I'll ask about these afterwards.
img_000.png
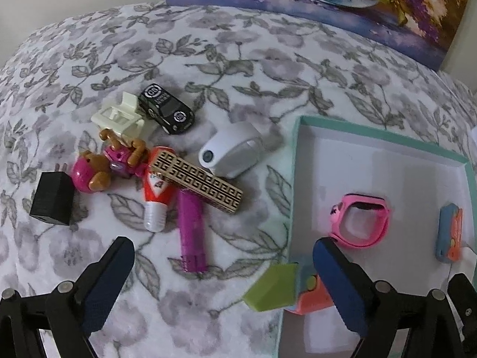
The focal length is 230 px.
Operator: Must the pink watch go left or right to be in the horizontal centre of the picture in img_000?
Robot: Left.
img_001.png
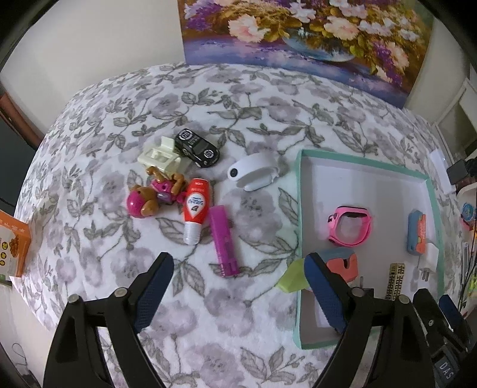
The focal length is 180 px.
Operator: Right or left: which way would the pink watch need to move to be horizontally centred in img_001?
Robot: Left.
